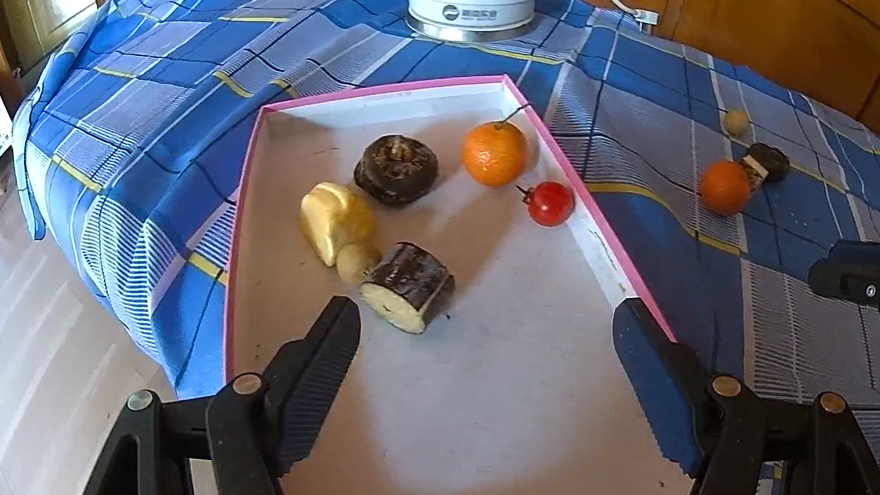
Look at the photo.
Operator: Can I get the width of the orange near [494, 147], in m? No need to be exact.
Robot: around 0.04 m
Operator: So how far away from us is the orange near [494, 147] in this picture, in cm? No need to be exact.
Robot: around 24 cm
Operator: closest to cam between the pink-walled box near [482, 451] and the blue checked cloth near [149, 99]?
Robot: the pink-walled box
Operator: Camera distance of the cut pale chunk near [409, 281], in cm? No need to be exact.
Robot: around 16 cm
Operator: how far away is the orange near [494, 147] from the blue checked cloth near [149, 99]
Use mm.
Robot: around 379 mm
